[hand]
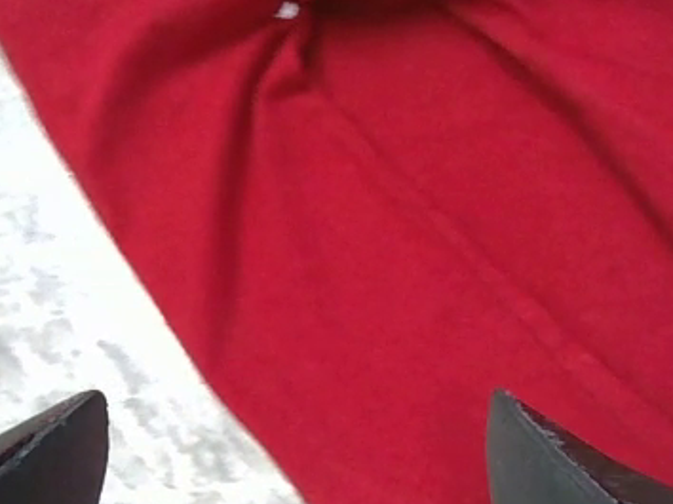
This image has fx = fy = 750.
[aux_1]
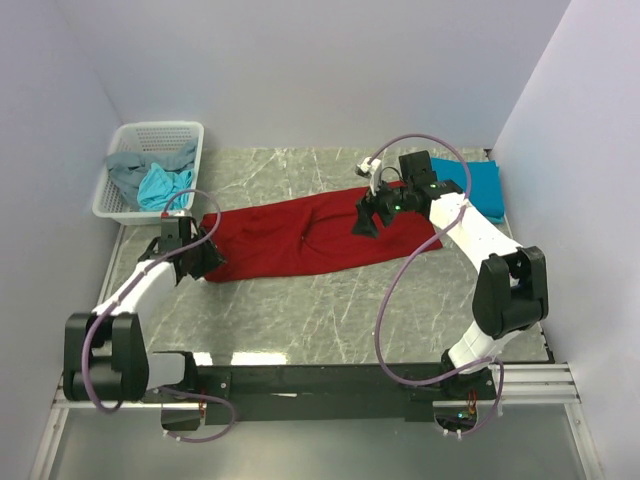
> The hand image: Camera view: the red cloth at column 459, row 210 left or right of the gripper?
Right.
